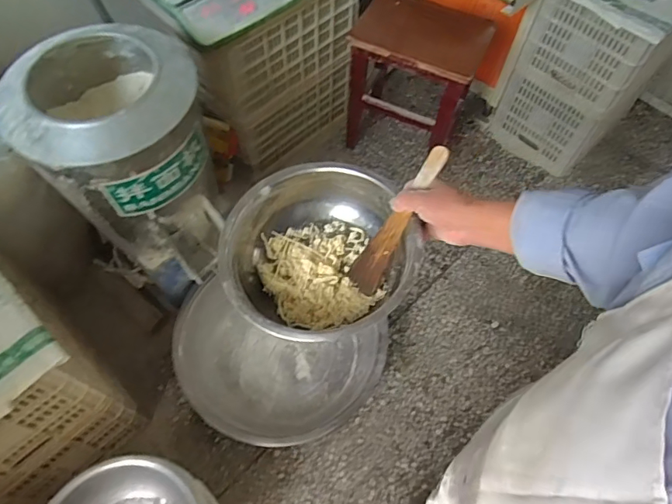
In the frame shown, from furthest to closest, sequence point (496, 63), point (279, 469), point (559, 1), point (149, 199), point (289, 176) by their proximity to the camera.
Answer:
point (496, 63) → point (559, 1) → point (279, 469) → point (149, 199) → point (289, 176)

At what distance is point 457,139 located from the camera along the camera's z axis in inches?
75.81

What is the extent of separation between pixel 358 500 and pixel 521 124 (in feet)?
4.525

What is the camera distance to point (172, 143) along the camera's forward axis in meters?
0.896

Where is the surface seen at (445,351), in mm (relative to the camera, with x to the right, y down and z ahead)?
(325, 297, 1444)

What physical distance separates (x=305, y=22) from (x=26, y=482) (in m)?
1.306

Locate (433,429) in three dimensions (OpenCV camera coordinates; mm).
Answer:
(268, 487, 1333)

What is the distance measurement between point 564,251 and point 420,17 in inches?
45.73

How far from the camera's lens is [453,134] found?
1924 millimetres

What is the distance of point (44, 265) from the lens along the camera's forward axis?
4.361 ft

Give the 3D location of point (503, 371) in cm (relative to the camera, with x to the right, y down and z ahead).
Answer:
(48.8, 35.0, 141.6)

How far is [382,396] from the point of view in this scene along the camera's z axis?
4.477 ft

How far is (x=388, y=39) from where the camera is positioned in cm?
136.5

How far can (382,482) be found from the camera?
4.094 ft

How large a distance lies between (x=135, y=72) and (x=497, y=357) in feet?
4.026

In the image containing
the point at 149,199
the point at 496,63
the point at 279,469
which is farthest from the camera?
the point at 496,63

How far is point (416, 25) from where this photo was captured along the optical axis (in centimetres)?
141.2

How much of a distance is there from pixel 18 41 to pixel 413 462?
1.479 meters

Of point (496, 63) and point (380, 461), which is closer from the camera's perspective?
point (380, 461)

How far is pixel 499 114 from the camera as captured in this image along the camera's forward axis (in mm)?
1845

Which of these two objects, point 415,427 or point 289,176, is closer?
point 289,176

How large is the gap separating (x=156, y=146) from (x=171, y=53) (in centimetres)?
21.2
